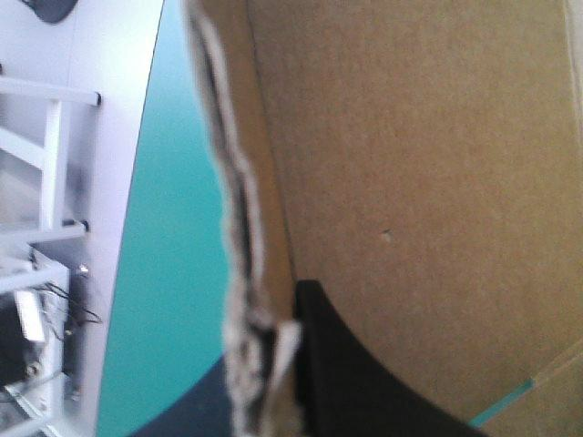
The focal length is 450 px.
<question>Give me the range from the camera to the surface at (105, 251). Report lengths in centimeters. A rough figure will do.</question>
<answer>167 centimeters</answer>
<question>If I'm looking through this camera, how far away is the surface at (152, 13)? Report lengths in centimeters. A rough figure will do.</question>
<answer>143 centimeters</answer>
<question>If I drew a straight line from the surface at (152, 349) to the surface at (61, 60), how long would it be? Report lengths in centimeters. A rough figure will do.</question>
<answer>162 centimeters</answer>
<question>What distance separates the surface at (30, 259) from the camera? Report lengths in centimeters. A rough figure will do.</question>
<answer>176 centimeters</answer>
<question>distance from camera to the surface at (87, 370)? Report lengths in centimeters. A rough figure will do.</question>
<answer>181 centimeters</answer>
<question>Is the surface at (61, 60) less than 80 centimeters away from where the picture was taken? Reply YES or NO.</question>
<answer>NO</answer>
